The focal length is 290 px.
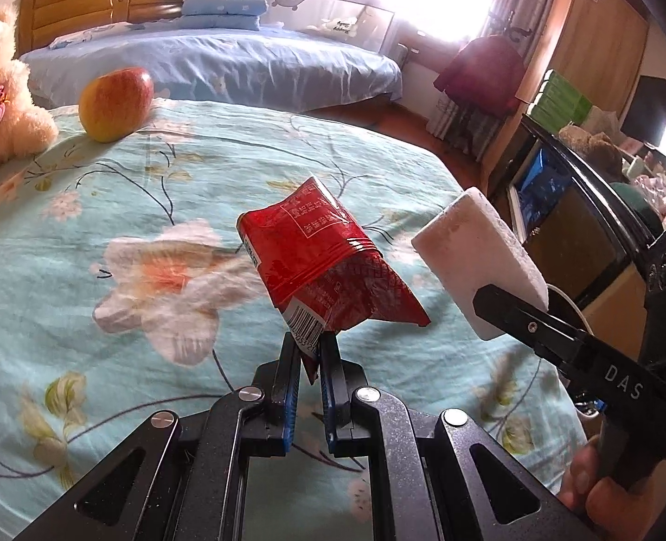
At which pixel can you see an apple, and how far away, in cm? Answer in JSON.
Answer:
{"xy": [116, 97], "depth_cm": 18.2}

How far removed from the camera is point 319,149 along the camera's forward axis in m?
0.301

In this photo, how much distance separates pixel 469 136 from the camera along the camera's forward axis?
212.0cm

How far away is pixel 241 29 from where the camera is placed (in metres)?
1.213

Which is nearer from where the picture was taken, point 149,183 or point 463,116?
point 149,183

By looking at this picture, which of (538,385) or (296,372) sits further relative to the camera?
(538,385)

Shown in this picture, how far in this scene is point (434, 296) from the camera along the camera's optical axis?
0.667 ft

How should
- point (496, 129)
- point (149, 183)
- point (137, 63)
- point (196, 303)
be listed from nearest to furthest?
1. point (196, 303)
2. point (149, 183)
3. point (137, 63)
4. point (496, 129)

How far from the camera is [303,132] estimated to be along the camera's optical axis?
1.042 feet

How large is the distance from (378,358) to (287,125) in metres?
0.291

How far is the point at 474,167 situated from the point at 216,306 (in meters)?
2.446

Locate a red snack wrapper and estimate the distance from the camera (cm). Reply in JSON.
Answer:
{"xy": [320, 265], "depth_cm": 10.2}

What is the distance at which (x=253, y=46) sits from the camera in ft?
1.815

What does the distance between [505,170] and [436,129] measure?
1308 millimetres

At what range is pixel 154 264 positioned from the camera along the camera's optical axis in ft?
0.500

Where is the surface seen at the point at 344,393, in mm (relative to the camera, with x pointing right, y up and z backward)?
(4, -37, -81)

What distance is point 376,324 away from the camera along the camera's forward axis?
17.2cm

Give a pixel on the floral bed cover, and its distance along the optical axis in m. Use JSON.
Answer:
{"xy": [88, 223], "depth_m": 0.151}

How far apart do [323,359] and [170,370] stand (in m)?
0.081

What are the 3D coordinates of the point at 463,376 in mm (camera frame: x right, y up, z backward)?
(87, -69, -166)
